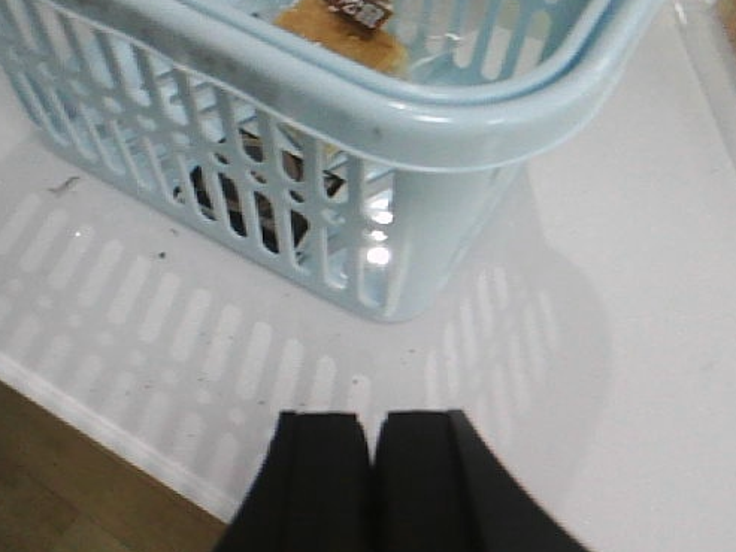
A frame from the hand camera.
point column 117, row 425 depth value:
34.5 cm
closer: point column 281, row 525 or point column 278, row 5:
point column 281, row 525
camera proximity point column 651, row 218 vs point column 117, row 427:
point column 117, row 427
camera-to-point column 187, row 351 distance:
36.6 cm
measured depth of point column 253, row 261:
39.5 cm
